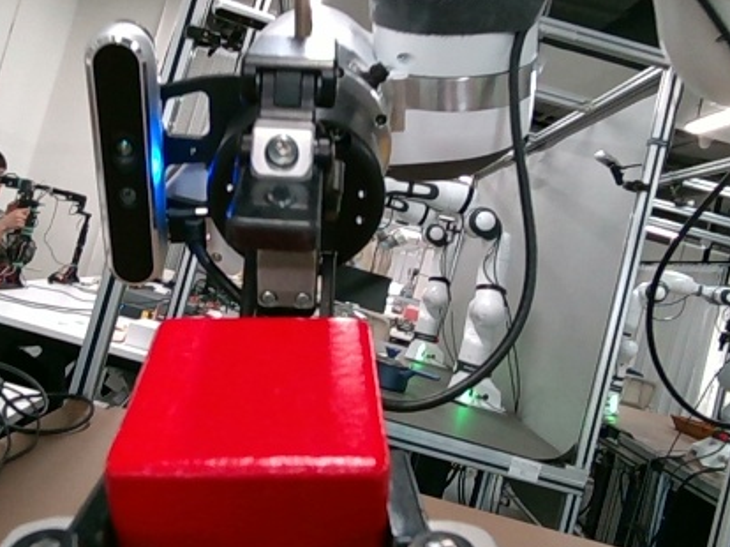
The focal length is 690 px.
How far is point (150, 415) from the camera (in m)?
0.126
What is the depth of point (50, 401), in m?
1.170
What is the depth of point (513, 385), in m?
2.598
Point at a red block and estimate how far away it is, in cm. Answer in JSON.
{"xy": [249, 461], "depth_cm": 11.5}
